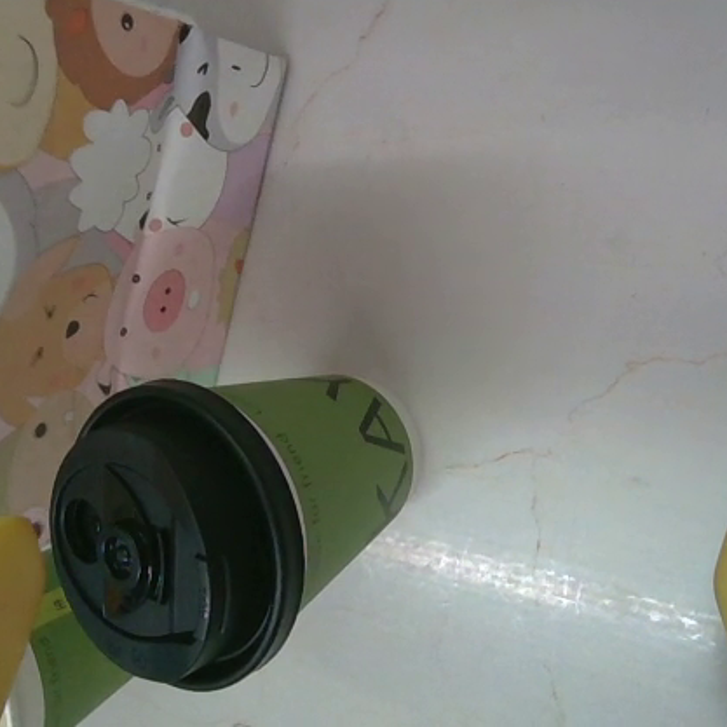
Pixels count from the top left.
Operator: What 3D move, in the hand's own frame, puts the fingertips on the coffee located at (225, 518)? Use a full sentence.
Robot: The hand-frame displacement from the fingertips to the coffee located at (225, 518) is 0.038 m left, 0.053 m down and 0.061 m forward.
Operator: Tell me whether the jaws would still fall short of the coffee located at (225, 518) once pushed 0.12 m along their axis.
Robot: No
